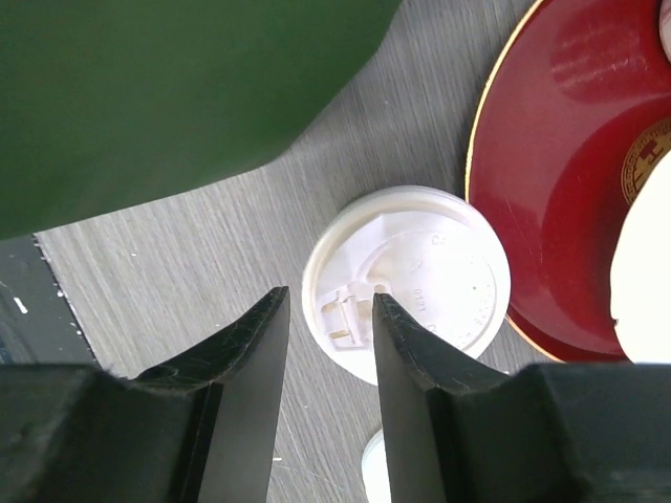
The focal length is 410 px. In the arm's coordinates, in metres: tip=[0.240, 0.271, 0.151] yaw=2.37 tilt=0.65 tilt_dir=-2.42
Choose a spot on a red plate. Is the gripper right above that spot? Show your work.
Red plate: pixel (571, 130)
Going straight down, the gripper lands at: (328, 293)
Offset right in the image ≈ 0.164 m
Offset up in the image ≈ 0.070 m
Image right, in the arm's axes = (cos(yaw), sin(yaw)) = (cos(2.37), sin(2.37)) = (-0.717, 0.697)
Image up, in the arm's axes = (-sin(yaw), cos(yaw)) = (-0.697, -0.717)
Move = offset right × image right + offset up × image up = 0.164 × (-0.717, 0.697) + 0.070 × (-0.697, -0.717) = (-0.166, 0.064) m
Goal = tip + move = (0.240, 0.271) + (-0.166, 0.064) = (0.074, 0.335) m
Length of the move = √((-0.166)² + 0.064²) = 0.178 m
Lined up (within 0.02 m)? 0.178 ≥ 0.02, so no
